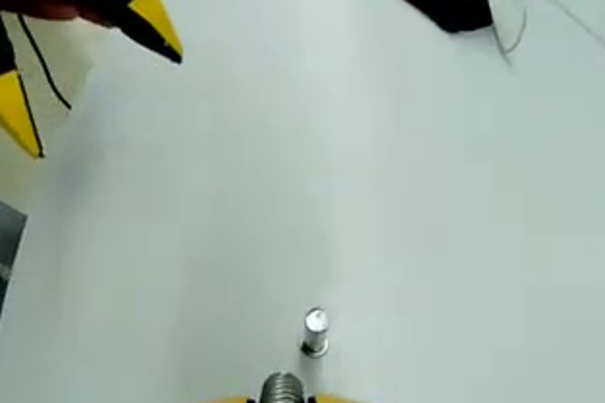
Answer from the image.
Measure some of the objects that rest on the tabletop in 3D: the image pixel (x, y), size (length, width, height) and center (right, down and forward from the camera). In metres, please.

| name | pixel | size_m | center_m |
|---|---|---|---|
| small metal cylinder | [316, 324] | [0.013, 0.012, 0.057] | [0.007, 0.069, 0.199] |

